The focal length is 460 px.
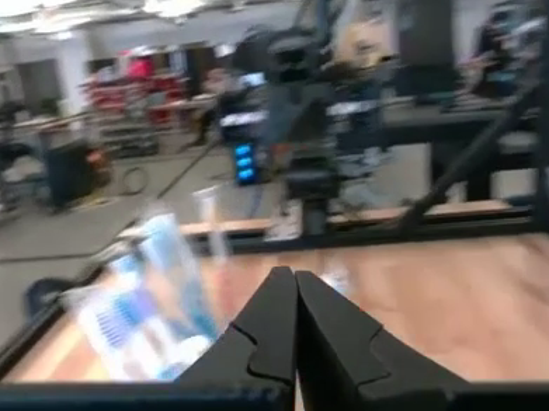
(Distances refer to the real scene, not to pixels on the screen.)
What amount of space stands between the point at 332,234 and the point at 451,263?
19.2 centimetres

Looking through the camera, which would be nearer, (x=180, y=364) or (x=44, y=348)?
(x=180, y=364)

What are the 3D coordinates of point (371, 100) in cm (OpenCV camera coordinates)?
(10.9, -11.9, 52.3)

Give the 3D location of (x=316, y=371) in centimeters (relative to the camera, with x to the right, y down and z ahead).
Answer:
(0.7, 2.9, 8.0)

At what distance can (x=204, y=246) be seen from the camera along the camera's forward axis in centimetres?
81.5

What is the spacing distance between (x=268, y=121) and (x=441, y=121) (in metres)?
0.651

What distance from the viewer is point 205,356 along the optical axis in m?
0.065

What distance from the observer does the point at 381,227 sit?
2.542 ft

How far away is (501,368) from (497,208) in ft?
1.402

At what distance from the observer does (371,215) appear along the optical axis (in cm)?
82.9

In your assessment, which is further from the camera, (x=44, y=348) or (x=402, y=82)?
(x=402, y=82)

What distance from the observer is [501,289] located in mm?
596

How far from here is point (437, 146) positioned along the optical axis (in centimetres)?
105.5

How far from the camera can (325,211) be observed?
2.529ft

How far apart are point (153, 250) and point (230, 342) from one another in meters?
0.302

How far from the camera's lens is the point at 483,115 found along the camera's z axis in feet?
3.330

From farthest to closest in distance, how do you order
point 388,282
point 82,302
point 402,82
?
1. point 402,82
2. point 388,282
3. point 82,302

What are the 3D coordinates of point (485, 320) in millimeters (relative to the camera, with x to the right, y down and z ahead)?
(242, 133, 535)

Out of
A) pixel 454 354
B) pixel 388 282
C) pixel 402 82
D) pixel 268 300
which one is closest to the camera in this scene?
pixel 268 300

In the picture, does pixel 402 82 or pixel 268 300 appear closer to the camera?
pixel 268 300

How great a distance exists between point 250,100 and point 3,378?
1.395 ft

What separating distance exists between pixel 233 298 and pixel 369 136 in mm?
285

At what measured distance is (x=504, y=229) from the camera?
0.752 metres
